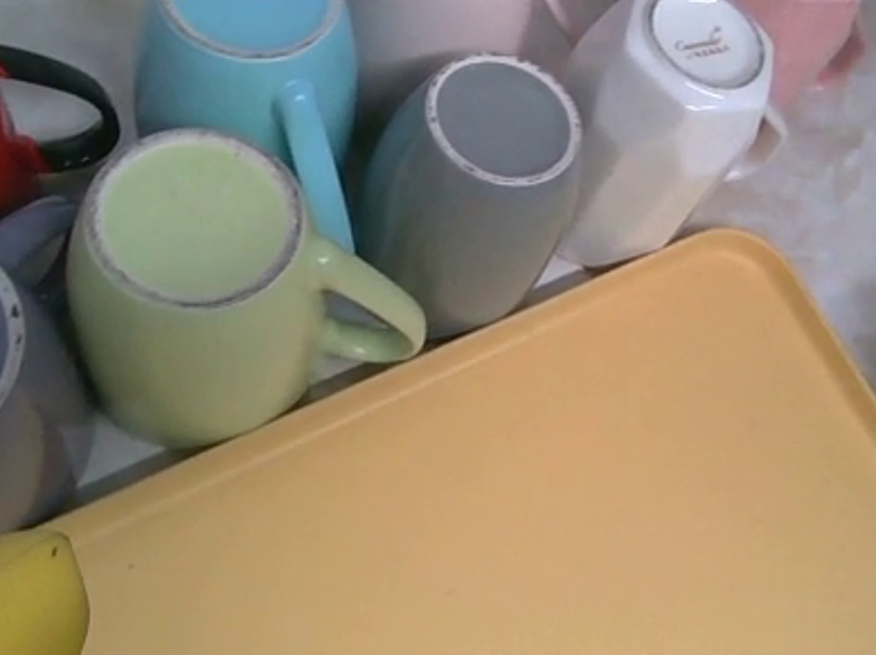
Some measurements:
How far away is the tray near [555, 478] from the hand's fingertips? 25.3 centimeters
